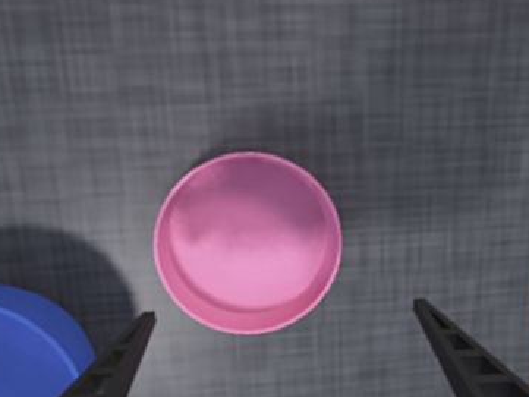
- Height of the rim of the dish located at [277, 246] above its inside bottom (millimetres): 13
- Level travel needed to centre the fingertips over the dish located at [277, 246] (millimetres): 19
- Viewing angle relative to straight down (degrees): 9
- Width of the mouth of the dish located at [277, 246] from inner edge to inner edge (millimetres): 78
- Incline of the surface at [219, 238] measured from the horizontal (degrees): 0
